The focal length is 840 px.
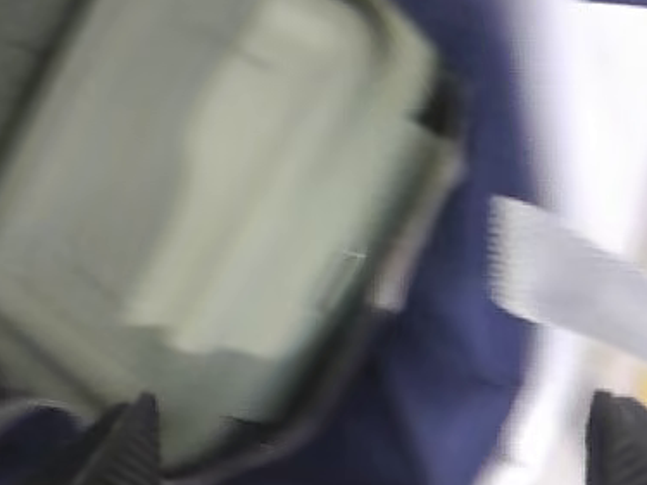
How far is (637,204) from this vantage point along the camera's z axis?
219 mm

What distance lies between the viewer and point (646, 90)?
0.714 feet

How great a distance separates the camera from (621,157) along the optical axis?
0.725 ft

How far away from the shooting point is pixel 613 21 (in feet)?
0.73
